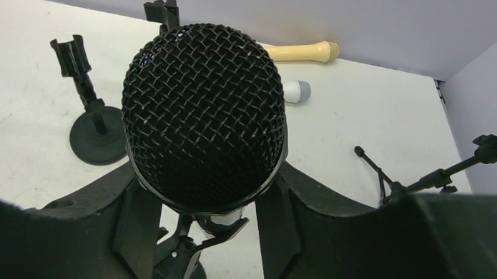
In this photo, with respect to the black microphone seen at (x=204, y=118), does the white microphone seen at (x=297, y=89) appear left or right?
right
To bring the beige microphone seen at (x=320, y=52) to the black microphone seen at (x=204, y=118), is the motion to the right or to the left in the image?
left
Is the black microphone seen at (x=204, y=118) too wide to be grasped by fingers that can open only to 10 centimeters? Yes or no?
no
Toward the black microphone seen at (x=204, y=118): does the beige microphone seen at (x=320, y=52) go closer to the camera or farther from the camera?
closer
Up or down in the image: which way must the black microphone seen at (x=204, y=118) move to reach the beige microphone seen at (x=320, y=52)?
up
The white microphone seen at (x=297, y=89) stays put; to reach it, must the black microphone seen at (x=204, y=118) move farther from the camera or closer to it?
farther
